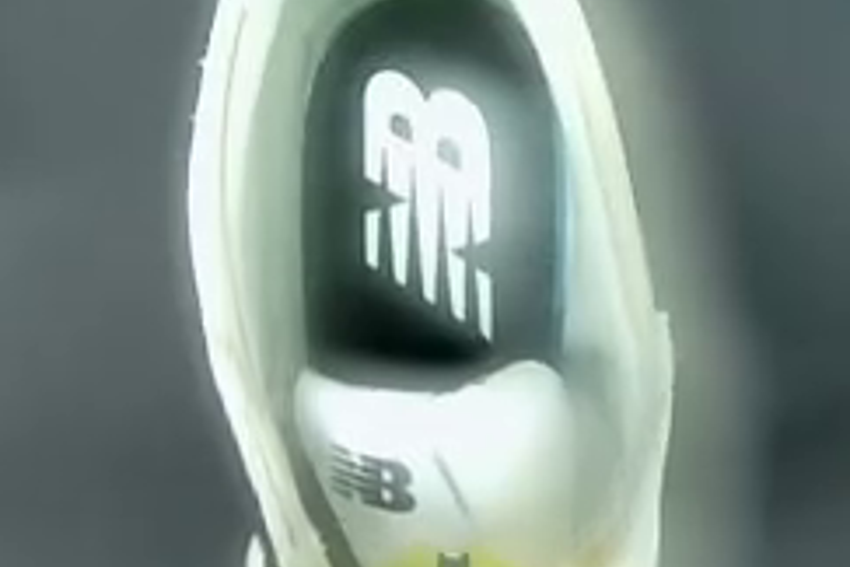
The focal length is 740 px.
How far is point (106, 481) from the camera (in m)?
0.205
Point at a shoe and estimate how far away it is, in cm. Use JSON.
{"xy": [421, 264], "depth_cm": 16.7}
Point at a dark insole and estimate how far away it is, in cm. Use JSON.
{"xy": [428, 166], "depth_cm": 16.4}
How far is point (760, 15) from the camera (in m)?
0.207
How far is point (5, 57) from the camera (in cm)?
19.9
